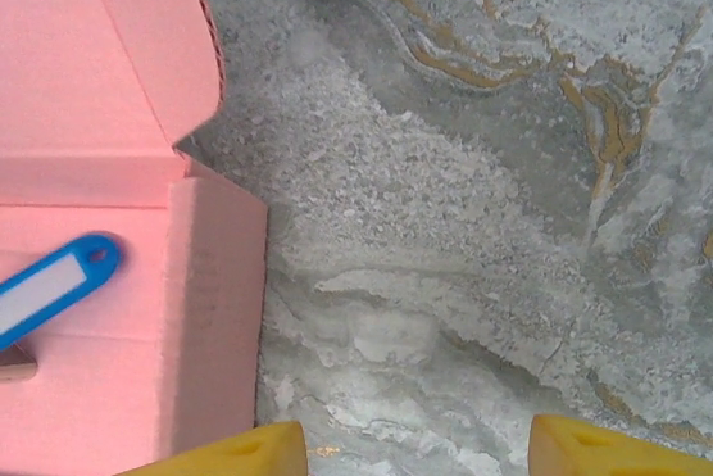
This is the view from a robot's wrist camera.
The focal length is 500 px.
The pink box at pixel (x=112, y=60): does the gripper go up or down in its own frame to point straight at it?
Up.
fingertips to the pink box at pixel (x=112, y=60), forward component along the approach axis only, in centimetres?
About 3.8 cm.
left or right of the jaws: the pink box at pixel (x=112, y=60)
Left.
